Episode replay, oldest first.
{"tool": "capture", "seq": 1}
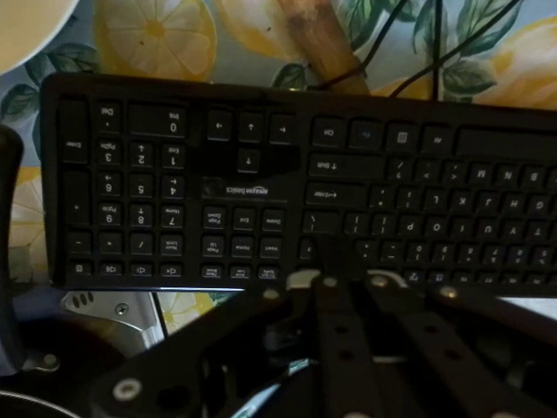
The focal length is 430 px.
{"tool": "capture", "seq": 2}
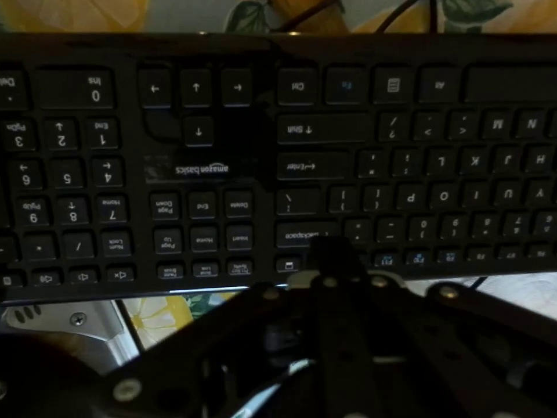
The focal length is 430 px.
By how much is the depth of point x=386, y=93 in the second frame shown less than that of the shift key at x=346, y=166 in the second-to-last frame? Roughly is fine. 60 millimeters
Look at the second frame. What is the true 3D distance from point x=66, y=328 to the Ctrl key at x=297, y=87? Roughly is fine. Roughly 209 millimeters
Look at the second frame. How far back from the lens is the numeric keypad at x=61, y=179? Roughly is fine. Roughly 204 millimeters
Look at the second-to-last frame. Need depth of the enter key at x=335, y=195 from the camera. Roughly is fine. Roughly 281 millimeters
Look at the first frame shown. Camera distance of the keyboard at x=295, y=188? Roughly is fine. Roughly 276 millimeters
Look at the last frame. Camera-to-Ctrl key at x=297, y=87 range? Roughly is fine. Roughly 209 millimeters
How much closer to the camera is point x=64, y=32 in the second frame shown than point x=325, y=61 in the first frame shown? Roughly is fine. 71 millimeters
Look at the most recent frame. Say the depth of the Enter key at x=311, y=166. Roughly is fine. Roughly 224 millimeters
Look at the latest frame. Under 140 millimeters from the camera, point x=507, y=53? No
